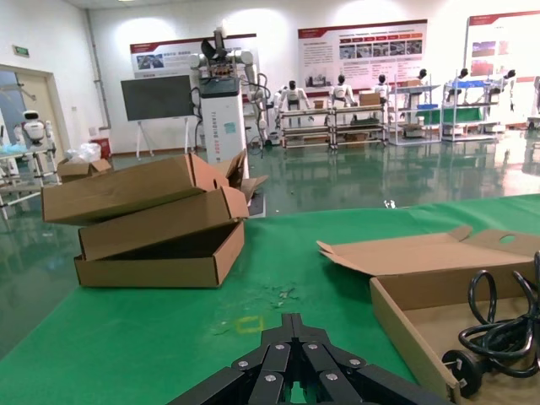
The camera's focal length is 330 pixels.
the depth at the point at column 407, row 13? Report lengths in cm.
586.1 centimetres or so.
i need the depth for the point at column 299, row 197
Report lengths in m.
The point at column 299, row 197 sits about 3.457 metres away.
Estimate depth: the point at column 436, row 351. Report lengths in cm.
34.8 centimetres.
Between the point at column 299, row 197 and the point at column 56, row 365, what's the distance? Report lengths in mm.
~3135 millimetres
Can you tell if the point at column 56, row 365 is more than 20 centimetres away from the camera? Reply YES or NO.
YES
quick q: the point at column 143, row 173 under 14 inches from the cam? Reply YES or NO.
NO
